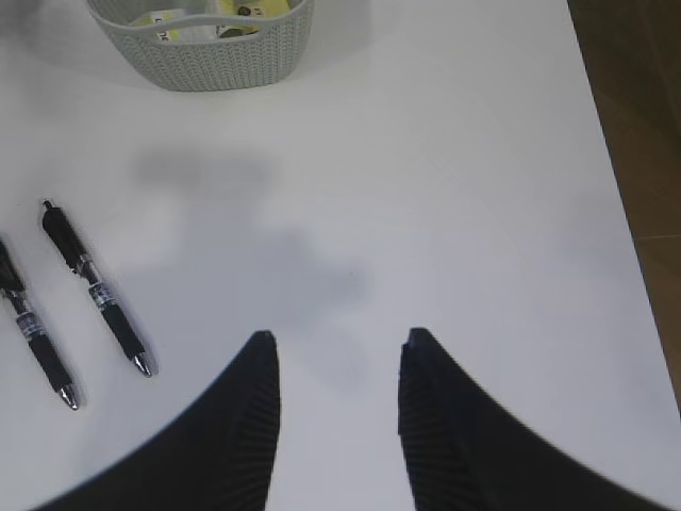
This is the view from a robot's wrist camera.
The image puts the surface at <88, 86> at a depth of 41.2 centimetres.
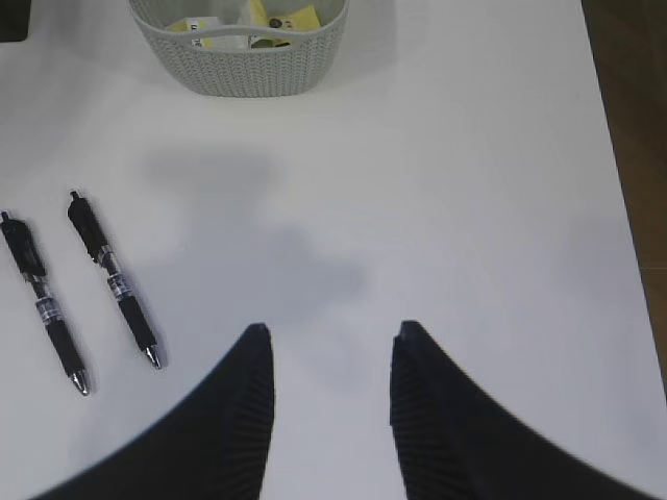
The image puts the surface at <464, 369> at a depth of 36.3 centimetres.
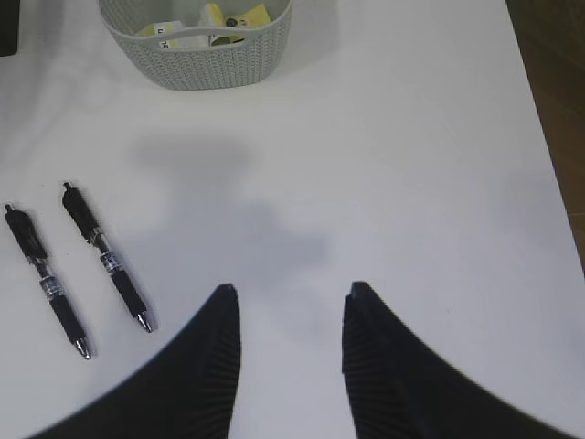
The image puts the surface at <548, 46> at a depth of 129.8 centimetres.
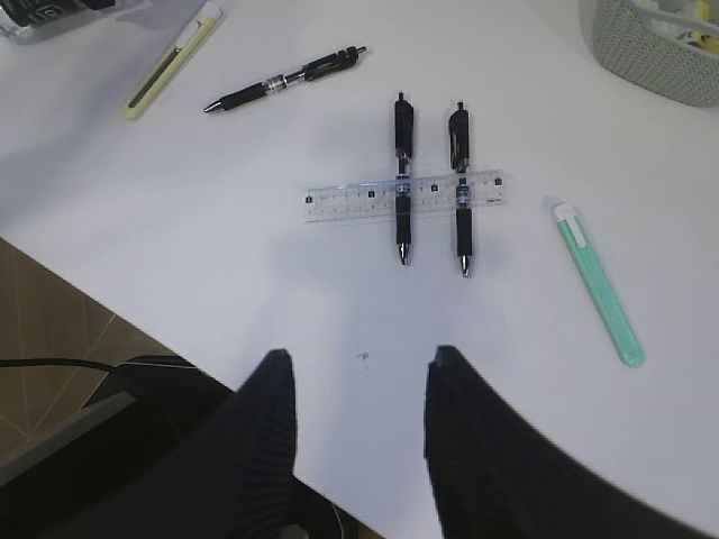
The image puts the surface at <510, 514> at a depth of 6.4 centimetres.
